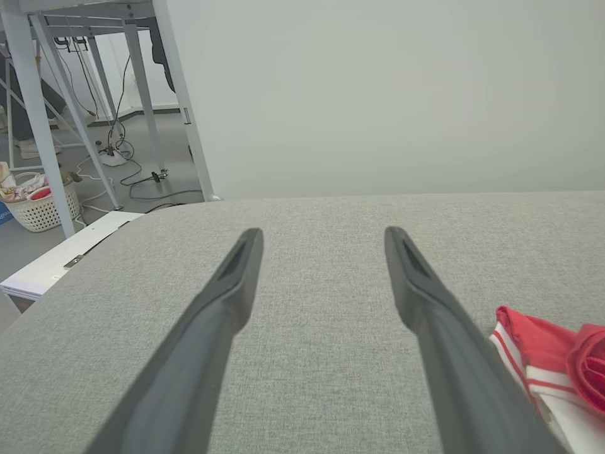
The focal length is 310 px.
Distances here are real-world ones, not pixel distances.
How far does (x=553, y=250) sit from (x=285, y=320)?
281 mm

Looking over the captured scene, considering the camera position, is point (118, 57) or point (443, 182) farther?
point (118, 57)

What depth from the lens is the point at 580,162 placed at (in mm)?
595

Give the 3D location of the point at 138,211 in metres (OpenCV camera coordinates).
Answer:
(-0.700, -0.069, 1.335)

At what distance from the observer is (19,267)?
1.070 metres

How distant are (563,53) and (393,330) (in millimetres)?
605

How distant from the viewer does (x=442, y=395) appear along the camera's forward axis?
0.210 ft

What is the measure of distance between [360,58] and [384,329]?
507 mm

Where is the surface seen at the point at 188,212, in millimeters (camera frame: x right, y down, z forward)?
(-176, -24, 480)

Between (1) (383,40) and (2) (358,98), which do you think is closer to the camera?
(1) (383,40)

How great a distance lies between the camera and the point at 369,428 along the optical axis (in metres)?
0.195

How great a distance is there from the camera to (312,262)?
32.8cm

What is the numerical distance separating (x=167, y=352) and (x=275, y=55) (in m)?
0.630

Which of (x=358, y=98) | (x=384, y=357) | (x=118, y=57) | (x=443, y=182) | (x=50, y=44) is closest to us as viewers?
(x=384, y=357)

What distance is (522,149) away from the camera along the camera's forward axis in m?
0.600

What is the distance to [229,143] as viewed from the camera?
0.701 meters

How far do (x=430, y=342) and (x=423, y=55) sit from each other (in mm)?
610

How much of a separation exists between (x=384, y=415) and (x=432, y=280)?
0.527 ft

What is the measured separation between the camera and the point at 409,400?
204 millimetres

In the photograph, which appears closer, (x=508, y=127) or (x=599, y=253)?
(x=599, y=253)

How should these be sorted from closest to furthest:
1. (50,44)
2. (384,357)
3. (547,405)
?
(547,405) → (384,357) → (50,44)

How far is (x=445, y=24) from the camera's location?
507mm

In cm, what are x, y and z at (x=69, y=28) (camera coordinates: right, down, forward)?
(-96.9, -82.6, 123.1)
